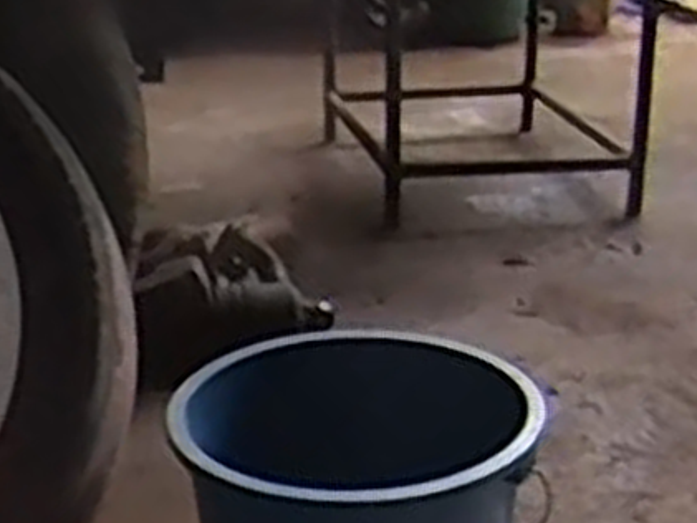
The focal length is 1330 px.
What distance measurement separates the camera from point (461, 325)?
79.93 inches

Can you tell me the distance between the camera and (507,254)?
94.10 inches

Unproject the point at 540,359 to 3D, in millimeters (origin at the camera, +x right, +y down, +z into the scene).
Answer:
(277, 142, 1949)

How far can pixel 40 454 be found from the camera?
1113 millimetres

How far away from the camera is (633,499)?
1.496 metres

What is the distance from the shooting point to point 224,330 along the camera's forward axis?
1.754 m

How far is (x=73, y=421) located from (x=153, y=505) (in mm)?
330

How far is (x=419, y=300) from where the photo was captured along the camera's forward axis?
211.8 cm

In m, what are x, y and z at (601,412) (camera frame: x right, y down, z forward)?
(0.326, 0.195, 1.744)

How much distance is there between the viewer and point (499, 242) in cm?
244.9

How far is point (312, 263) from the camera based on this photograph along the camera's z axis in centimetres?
224.5

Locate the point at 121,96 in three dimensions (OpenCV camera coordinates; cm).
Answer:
(-23.6, -17.1, 137.5)

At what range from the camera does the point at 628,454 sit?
1.620 m
